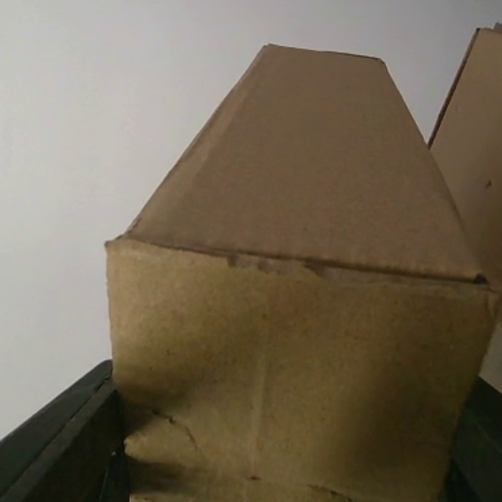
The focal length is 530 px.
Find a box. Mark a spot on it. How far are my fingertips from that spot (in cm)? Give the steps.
Where the fingertips would meet: pixel (278, 388), depth ≈ 9.5 cm
Box: pixel (301, 296), depth ≈ 6.1 cm
Forward = object depth - fingertip depth = 6.1 - 9.5 = -3.4 cm
Right of the fingertips ≈ 0.2 cm
Down from the fingertips ≈ -2.3 cm
Distance = √(forward² + right² + down²) = √((-3.4)² + 0.2² + (-2.3)²) = 4.1 cm
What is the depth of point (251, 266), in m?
0.06
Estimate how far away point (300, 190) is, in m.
0.08
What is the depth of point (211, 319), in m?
0.06
